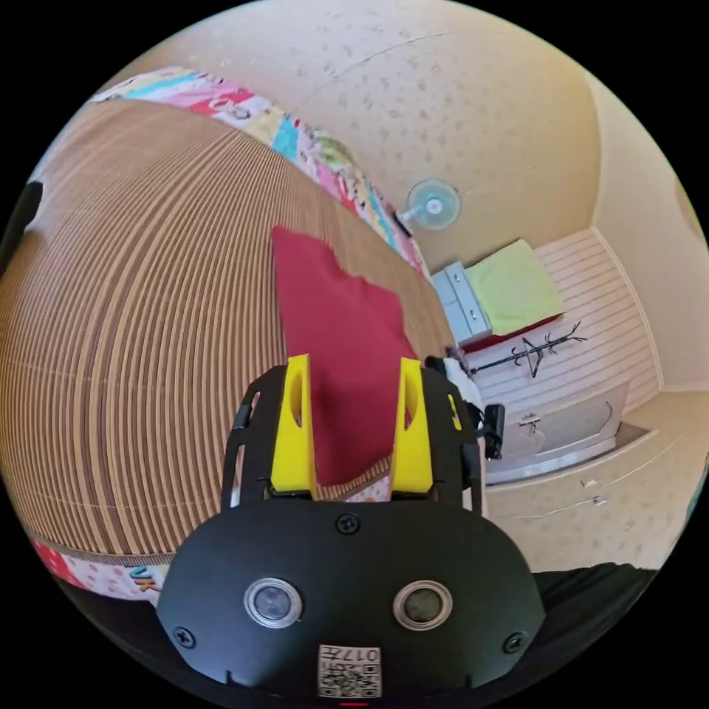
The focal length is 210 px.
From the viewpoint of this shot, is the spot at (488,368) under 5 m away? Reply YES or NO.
YES
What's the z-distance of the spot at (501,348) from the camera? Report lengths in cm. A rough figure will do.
219 cm
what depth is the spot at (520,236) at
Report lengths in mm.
1780 mm
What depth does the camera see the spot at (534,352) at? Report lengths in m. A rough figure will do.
1.89 m
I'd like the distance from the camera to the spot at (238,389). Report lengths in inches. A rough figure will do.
8 in
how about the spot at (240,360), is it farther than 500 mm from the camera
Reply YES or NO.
NO
